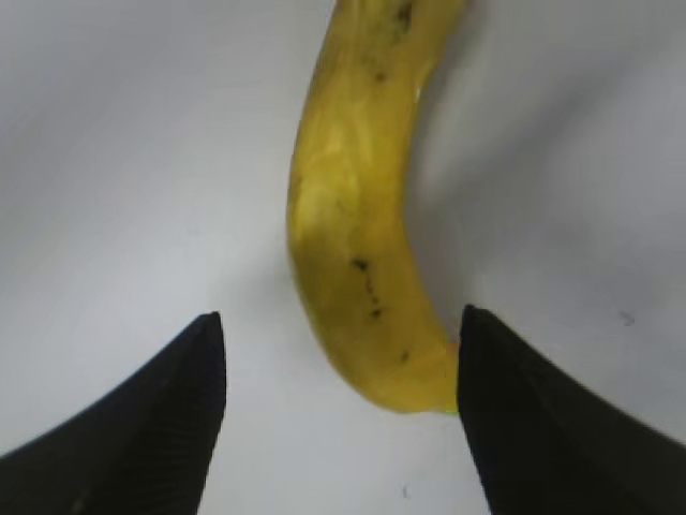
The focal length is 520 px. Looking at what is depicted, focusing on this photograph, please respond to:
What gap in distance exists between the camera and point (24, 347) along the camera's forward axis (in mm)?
198

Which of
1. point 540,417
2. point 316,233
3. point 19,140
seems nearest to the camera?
point 540,417

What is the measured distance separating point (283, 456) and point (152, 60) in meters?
0.151

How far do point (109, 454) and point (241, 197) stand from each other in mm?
128

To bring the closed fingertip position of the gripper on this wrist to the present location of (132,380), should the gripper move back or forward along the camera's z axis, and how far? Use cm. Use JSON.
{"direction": "back", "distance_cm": 3.3}

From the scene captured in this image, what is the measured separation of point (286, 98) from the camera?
0.183 metres

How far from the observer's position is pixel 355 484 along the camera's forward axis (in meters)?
0.198

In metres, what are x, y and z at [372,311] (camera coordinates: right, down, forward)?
(0.008, 0.022, 0.154)

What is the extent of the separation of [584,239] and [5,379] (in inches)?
8.60

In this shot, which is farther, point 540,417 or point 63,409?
point 63,409

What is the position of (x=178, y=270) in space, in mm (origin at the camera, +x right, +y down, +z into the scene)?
(-61, 12, 192)

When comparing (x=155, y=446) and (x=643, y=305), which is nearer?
(x=155, y=446)

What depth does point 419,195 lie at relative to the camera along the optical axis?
0.607ft

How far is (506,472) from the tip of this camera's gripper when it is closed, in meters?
0.044

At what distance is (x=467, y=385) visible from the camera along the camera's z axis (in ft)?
0.370

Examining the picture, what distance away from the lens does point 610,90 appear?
0.178 meters

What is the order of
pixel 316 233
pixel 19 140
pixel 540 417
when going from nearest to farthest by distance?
pixel 540 417 < pixel 316 233 < pixel 19 140

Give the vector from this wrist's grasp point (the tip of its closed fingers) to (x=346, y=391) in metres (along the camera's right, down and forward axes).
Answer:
(0.002, 0.031, 0.073)

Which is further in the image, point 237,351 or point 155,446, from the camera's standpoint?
point 237,351

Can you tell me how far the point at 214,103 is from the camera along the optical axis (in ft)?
0.606

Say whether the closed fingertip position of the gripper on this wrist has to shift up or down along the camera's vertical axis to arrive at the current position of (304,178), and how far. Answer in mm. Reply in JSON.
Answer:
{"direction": "up", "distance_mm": 42}

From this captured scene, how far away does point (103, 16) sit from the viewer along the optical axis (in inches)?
7.20

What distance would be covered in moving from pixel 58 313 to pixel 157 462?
140 mm

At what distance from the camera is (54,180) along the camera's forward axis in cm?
19.1

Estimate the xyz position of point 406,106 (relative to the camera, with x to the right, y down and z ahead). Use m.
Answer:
(0.017, -0.037, 0.148)

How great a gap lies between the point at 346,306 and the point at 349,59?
2.72 inches

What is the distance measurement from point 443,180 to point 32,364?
16.6 centimetres
